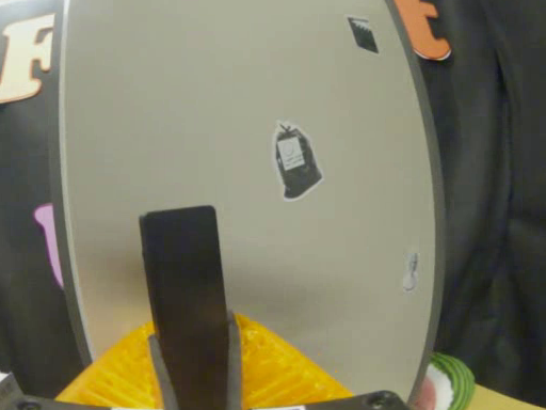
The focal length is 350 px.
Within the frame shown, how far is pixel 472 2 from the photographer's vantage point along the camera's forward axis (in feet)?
2.70

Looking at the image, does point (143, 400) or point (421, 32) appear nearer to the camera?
point (143, 400)

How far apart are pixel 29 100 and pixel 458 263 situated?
4.029ft

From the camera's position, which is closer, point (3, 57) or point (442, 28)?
point (3, 57)

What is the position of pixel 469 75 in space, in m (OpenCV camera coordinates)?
(0.587, -0.395, 0.826)

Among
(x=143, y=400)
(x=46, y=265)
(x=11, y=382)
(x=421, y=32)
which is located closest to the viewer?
(x=143, y=400)

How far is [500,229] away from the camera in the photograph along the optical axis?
0.88 meters

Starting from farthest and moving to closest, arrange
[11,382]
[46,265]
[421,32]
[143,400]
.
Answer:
1. [421,32]
2. [46,265]
3. [11,382]
4. [143,400]

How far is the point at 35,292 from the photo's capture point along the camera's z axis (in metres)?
0.66

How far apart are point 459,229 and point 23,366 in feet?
3.96

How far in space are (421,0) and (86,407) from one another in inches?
45.82

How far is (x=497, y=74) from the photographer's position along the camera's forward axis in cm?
83.2

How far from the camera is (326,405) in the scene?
77 mm

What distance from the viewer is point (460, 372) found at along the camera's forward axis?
515 mm

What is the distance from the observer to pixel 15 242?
654mm

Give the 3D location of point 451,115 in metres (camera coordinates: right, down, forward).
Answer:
(0.495, -0.255, 0.833)

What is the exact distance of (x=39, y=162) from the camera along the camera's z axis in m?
0.67

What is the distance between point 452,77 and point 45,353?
1342mm

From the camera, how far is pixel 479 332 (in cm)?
94.7

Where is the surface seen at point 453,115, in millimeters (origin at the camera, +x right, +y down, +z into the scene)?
(502, -255, 833)

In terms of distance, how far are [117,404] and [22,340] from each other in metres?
0.86

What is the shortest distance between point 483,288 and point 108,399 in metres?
1.13
